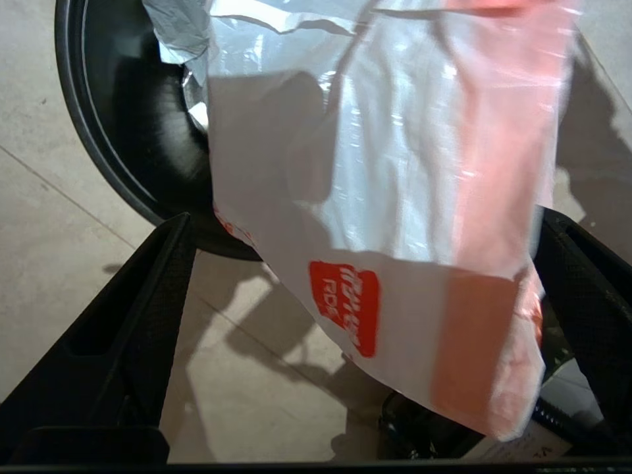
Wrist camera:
Is the surface at x=183, y=423 more distant from the camera than 980 mm? Return JSON. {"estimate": false}
what depth is the surface at x=1, y=378 at
I need it in millimeters. Return JSON. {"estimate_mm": 589}
How far does the camera sit from the surface at x=9, y=339? I need it in millimeters. Return JSON. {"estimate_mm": 576}
Next: the surface at x=220, y=433 or the surface at x=14, y=170, which is closer to the camera? Return JSON. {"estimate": "surface at x=14, y=170"}
From the camera's point of view, is the surface at x=30, y=304 more than 900 mm away? Return JSON. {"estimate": false}
How far does the surface at x=9, y=339 sit from the surface at x=183, y=423? I need it in millimeters. Return JSON. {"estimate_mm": 267}
